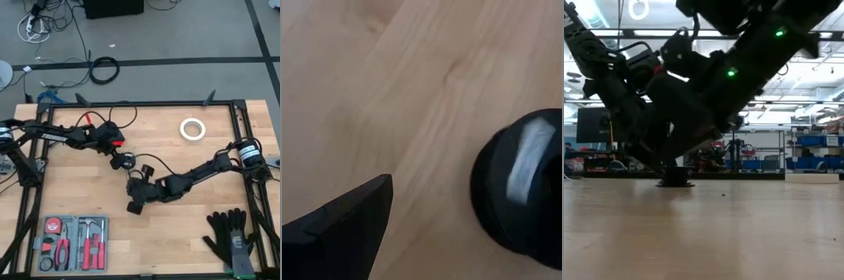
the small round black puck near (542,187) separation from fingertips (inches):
1.1
